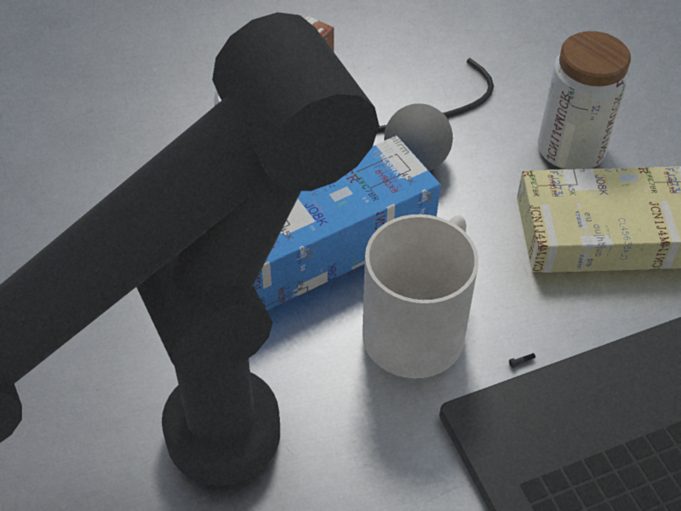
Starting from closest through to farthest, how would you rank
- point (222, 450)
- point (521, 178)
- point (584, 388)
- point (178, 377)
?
1. point (178, 377)
2. point (222, 450)
3. point (584, 388)
4. point (521, 178)

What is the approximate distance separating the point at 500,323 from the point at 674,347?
14.7cm

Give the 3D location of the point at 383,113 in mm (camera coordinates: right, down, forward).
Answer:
(45, -147, 1066)

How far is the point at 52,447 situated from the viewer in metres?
0.82

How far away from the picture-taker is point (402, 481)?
80.9cm

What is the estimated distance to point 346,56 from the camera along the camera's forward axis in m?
1.12

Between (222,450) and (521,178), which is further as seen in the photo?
(521,178)

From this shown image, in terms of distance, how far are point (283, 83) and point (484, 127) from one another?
53.3 cm

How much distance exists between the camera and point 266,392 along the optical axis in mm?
818

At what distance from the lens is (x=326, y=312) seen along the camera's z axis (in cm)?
90.9

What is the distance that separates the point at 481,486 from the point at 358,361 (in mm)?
153

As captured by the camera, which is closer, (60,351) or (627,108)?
(60,351)

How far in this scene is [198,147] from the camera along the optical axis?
58.1cm

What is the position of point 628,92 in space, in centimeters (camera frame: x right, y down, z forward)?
(30.5, -17.2, 108.9)

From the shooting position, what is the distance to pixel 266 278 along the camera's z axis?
0.87m

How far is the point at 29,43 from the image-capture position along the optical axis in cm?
113.2

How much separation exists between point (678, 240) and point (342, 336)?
0.31 m
